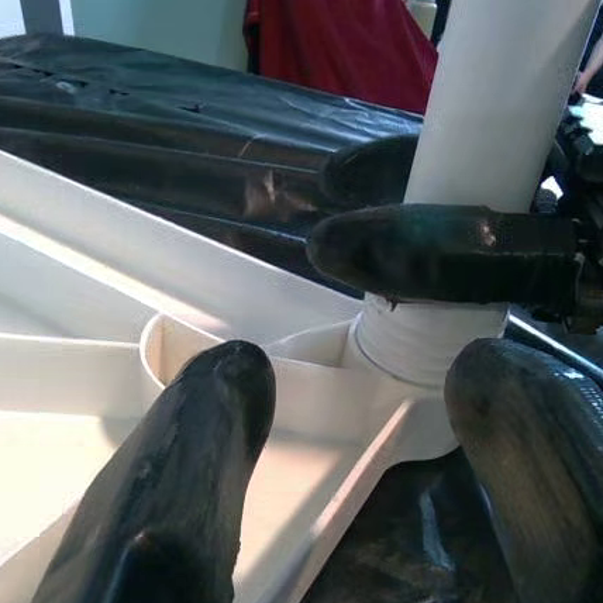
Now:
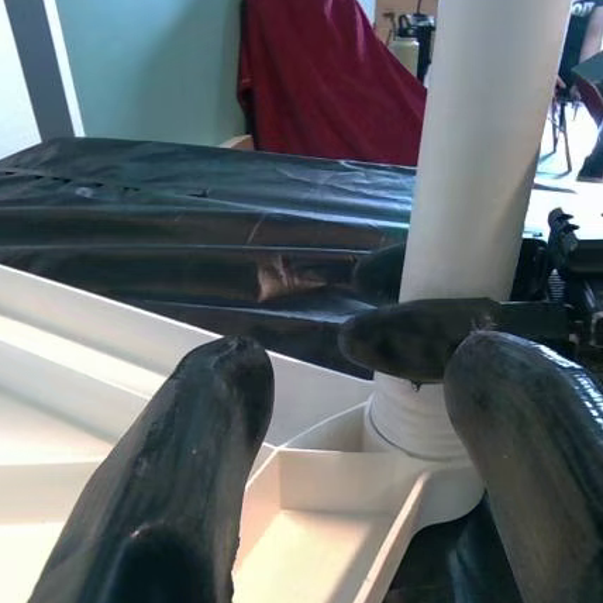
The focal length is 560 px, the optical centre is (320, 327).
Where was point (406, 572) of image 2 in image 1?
[373, 502]
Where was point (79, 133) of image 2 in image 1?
[68, 31]
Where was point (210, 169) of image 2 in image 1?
[206, 86]
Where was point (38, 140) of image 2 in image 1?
[22, 31]
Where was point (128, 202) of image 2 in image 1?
[114, 103]
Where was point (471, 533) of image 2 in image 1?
[447, 476]
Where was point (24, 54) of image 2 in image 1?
out of view
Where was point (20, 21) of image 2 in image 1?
out of view
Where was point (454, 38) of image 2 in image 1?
out of view
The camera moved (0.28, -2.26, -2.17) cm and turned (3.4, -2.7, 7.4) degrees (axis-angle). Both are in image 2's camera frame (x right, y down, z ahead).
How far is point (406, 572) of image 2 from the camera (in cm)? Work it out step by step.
In image 1: (373, 502)
Lens distortion: small
With the camera's turn undone = (373, 502) rotated by (-3.4, 2.7, -7.4) degrees = (426, 530)
Shift in y = 530 - 572 = -42 px
Pixels from centre = 530 - 327 = 203 px
Depth = (focal length * move down - pixels from centre * move ahead) / shift = (560 * (-2.26) - 203 * (-2.17)) / (-42) = (-1265.6 - (-440.51)) / (-42) = -825.09 / (-42) = 19.6 cm
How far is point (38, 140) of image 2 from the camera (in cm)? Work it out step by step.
In image 1: (22, 31)
Lens distortion: too large to triangulate
Depth by eye ~ 81.1 cm
